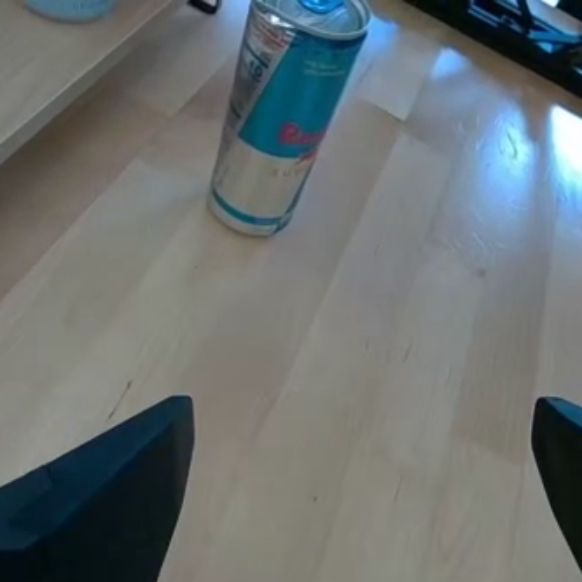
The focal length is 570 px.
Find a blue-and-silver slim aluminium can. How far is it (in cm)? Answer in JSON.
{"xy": [306, 34], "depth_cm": 23.5}
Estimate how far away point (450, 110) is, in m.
0.481
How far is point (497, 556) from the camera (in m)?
0.280
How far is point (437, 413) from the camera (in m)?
0.313
